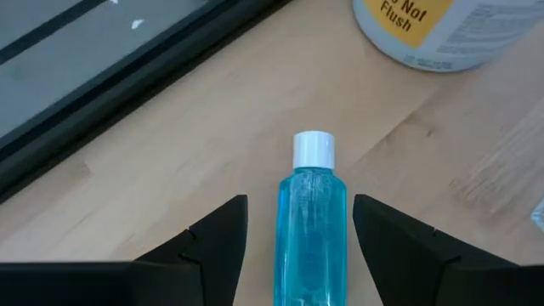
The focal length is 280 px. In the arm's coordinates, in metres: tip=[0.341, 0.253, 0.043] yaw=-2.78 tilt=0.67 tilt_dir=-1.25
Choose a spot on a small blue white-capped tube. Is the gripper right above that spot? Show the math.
Small blue white-capped tube: at (312, 229)
Where the gripper would land: (294, 211)
Offset right in the image ≈ 0.009 m
Offset up in the image ≈ -0.009 m
Image right, in the arm's axes = (cos(yaw), sin(yaw)) = (cos(-2.78), sin(-2.78)) = (-0.935, -0.354)
Image up, in the arm's axes = (-sin(yaw), cos(yaw)) = (0.354, -0.935)
Move = offset right × image right + offset up × image up = 0.009 × (-0.935, -0.354) + (-0.009) × (0.354, -0.935) = (-0.012, 0.005) m
Target = tip + move = (0.341, 0.253) + (-0.012, 0.005) = (0.329, 0.258) m
Length of the move = √((-0.012)² + 0.005²) = 0.013 m
Lined up (within 0.02 m)? 0.013 < 0.02, so yes
